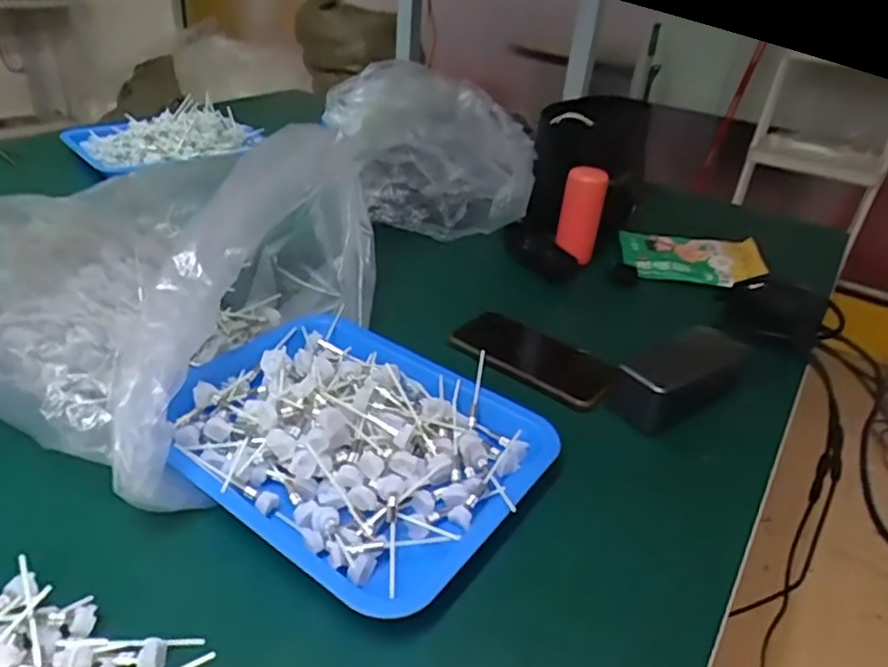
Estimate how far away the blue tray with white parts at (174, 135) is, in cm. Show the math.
Edge pixels: (85, 161), (262, 128)
Real span ~ 28.9 cm
Span in the image = sqrt((262 - 85)**2 + (161 - 128)**2) = 180 px
Focal length ~ 640 px
Distance from the camera = focal length * real span / span in the image = 640 * 28.9 / 180 = 102.8 cm
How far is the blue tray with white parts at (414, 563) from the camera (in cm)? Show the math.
Edge pixels: (190, 370), (455, 576)
Real span ~ 25.9 cm
Span in the image = sqrt((455 - 190)**2 + (576 - 370)**2) = 336 px
Distance from the camera = focal length * real span / span in the image = 640 * 25.9 / 336 = 49.3 cm
